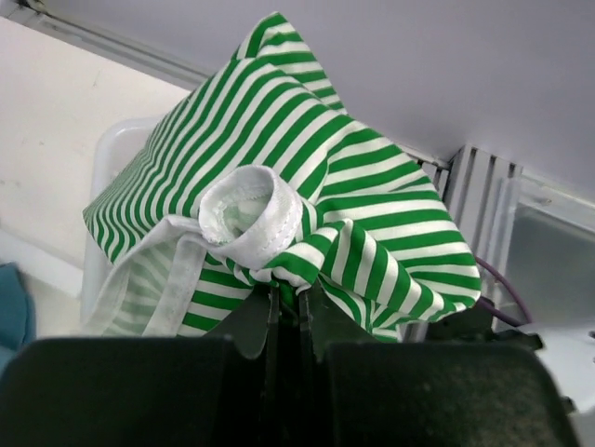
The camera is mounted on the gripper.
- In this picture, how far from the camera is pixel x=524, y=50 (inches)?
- I'd estimate 15.0 in.
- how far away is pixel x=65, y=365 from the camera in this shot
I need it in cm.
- Roughly 3.3 cm from the viewpoint.
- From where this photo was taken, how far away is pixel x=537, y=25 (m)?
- Maybe 0.356 m.
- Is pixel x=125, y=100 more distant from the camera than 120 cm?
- Nope
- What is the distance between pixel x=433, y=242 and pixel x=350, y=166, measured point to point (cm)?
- 4.6 cm or so.
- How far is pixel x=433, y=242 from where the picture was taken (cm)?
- 14.5 cm or so.
